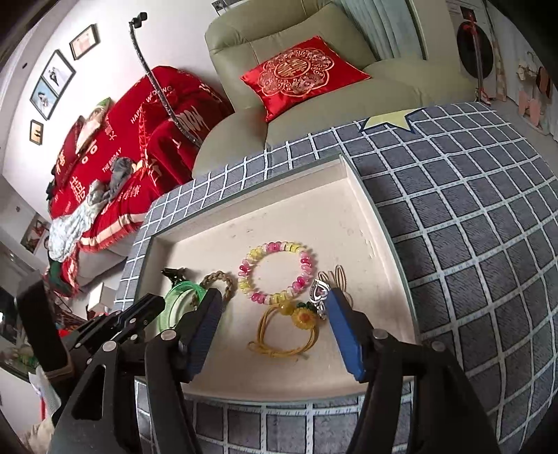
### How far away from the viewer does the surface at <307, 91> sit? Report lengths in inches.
23.3 inches

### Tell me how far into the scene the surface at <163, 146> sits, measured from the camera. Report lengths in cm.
70.1 centimetres

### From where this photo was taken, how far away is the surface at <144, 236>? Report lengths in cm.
37.6 centimetres

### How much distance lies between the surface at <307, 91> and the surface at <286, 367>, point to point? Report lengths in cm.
74.9 centimetres

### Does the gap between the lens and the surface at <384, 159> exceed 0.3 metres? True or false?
False

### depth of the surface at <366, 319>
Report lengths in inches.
3.4 inches

